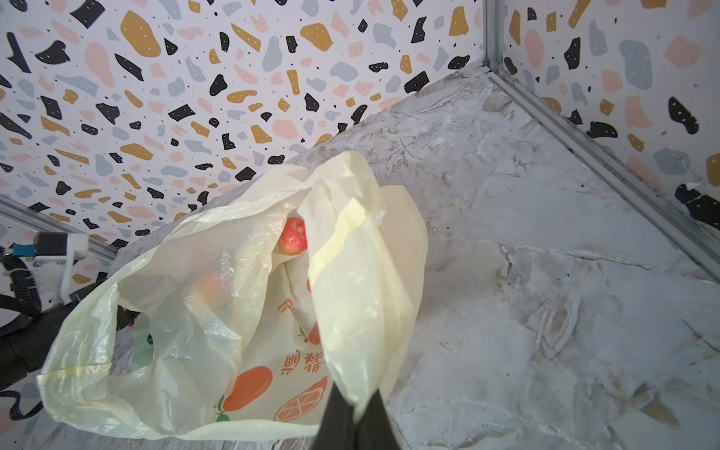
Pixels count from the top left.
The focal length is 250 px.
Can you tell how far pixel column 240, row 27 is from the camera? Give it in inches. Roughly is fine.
The camera sees pixel column 240, row 27 at a depth of 19 in.
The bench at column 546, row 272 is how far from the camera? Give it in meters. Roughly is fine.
Measured from the camera, the bench at column 546, row 272 is 0.30 m away.
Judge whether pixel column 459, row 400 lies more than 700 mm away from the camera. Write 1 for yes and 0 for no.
0
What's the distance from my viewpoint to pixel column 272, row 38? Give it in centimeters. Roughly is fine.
From where the picture was taken, pixel column 272, row 38 is about 50 cm away.
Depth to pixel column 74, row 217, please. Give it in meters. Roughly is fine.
In camera coordinates, pixel column 74, row 217 has a depth of 0.70 m.
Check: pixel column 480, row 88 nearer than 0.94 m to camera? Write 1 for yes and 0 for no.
1
